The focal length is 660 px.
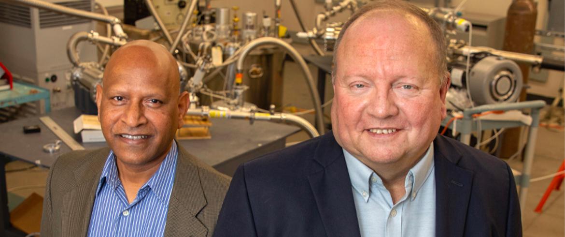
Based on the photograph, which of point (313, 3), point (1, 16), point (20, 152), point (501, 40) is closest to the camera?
point (20, 152)

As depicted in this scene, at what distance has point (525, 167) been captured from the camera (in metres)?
3.02

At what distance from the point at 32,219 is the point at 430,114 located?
7.10 feet

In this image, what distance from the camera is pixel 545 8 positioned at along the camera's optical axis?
5.61m

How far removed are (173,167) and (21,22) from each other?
2544mm

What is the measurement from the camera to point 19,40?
3678 millimetres

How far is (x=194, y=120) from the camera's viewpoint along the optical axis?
273 centimetres

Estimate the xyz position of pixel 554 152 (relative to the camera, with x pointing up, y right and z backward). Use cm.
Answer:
(-25, 197, -477)

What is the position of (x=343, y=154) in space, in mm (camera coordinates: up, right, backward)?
(-63, 109, -1176)

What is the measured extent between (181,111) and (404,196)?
626 millimetres

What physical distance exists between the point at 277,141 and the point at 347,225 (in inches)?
66.5

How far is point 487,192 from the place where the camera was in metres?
1.21

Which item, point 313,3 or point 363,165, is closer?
point 363,165

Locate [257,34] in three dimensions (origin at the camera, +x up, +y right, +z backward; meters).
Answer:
(0.55, -0.17, -4.30)

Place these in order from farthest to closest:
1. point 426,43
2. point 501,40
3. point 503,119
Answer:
1. point 501,40
2. point 503,119
3. point 426,43

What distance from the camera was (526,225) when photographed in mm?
3539

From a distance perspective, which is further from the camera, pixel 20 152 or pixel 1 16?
pixel 1 16

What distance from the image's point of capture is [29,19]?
358 centimetres

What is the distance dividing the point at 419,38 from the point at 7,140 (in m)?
1.95

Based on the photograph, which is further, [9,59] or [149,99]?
[9,59]

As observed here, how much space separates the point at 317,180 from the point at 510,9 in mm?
3465

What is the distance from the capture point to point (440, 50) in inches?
44.4

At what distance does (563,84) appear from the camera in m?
5.70
